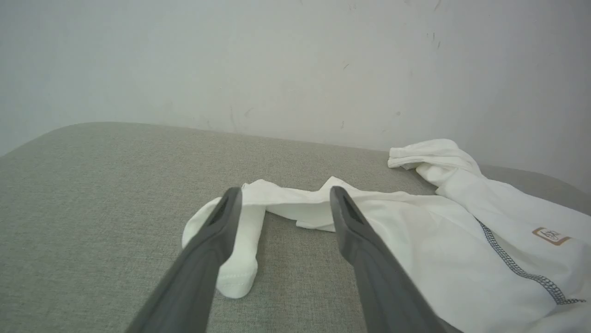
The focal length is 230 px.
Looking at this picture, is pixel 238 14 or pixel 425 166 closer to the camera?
pixel 425 166

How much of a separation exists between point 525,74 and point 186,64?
2.484 feet

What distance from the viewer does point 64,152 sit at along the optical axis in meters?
0.294

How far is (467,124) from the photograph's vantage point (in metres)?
0.567

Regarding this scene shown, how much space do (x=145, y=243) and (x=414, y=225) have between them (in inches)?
9.42

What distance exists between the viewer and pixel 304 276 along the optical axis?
18.1 centimetres

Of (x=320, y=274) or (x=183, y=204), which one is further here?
(x=183, y=204)

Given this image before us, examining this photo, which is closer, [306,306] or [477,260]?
[306,306]

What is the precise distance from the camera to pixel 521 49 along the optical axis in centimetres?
46.7

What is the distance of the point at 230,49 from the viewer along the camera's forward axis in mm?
460

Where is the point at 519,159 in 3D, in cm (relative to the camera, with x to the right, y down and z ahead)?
(64.6, -0.6, 63.2)

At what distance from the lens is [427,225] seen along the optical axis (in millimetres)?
220

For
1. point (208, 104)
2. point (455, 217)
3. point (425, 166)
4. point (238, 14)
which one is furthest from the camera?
point (208, 104)

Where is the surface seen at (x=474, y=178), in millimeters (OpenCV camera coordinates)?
(223, 21, 277)

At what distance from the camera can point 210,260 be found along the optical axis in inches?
2.75

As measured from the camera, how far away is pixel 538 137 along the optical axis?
59.2 cm

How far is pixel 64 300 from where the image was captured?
0.145 m

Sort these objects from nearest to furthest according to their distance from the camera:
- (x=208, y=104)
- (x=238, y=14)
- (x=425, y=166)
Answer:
1. (x=425, y=166)
2. (x=238, y=14)
3. (x=208, y=104)

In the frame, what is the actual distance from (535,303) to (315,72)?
0.465 m

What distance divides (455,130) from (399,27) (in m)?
0.304

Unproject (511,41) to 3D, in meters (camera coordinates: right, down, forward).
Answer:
(0.460, -0.255, 0.458)

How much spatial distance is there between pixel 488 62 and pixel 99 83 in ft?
2.808

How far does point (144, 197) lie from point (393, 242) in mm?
245
